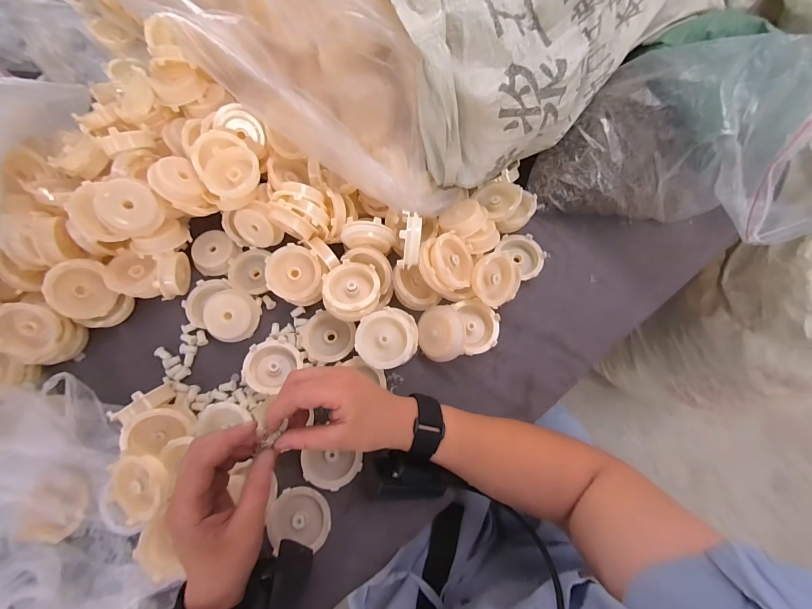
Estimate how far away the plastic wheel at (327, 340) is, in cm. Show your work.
Endpoints: (299, 336), (354, 336)
Actual size: about 6.2 cm
Size in pixels = 354 - 299 = 55 px
Focal length: about 350 px
Depth = focal length * actual size / size in pixels = 350 * 6.2 / 55 = 39.5 cm
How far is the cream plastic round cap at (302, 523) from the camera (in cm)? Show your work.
Endpoints: (313, 488), (313, 552)
Actual size: about 6.1 cm
Size in pixels = 552 - 488 = 64 px
Depth = focal length * actual size / size in pixels = 350 * 6.1 / 64 = 33.4 cm
